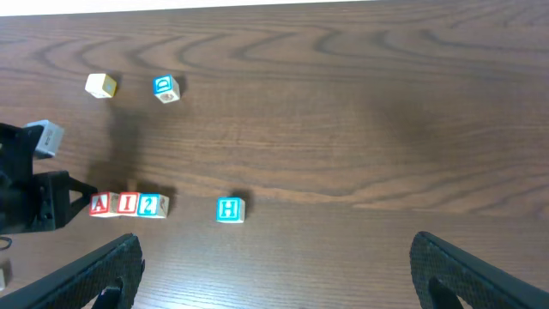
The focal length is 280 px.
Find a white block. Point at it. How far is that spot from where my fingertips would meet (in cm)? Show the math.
Where the fingertips would meet: pixel (271, 255), depth ≈ 9.5 cm
White block: pixel (166, 86), depth ≈ 43.2 cm
Forward = object depth - fingertip depth = 43.2 - 9.5 = 33.7 cm
Right of the fingertips ≈ -16.3 cm
Down from the fingertips ≈ -13.9 cm
Distance = √(forward² + right² + down²) = √(33.7² + (-16.3)² + (-13.9)²) = 39.9 cm
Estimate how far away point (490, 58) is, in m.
0.41
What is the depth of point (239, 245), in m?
0.38
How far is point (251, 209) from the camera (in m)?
0.39
